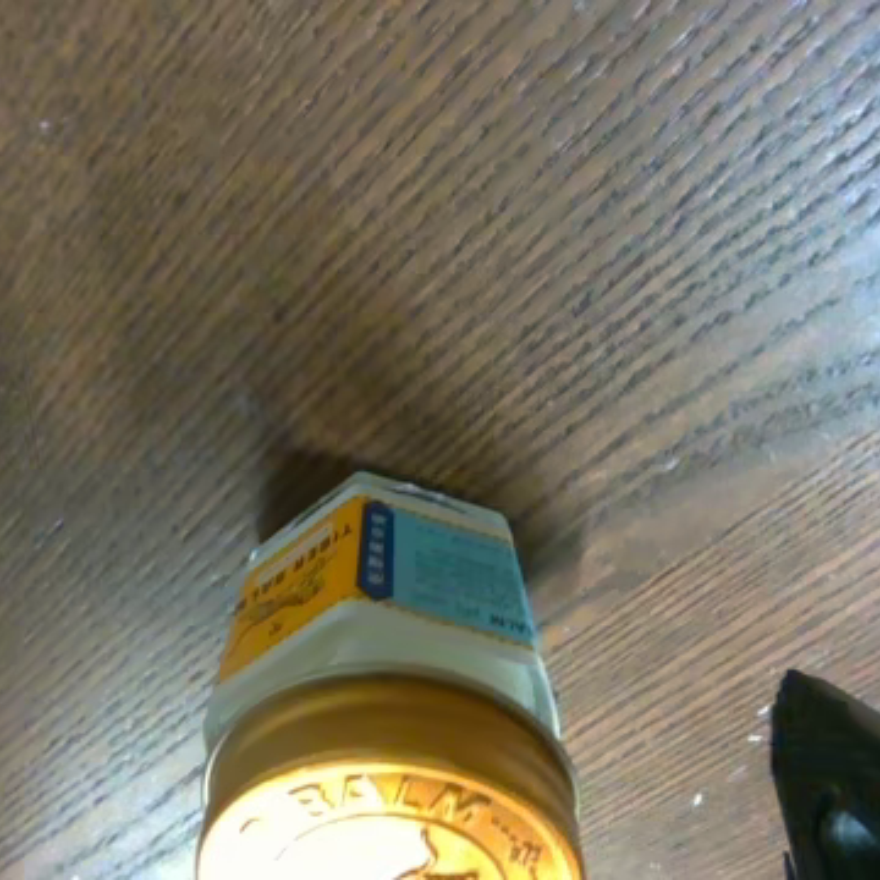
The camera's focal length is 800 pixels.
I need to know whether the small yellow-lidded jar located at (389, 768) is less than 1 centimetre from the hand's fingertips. No.
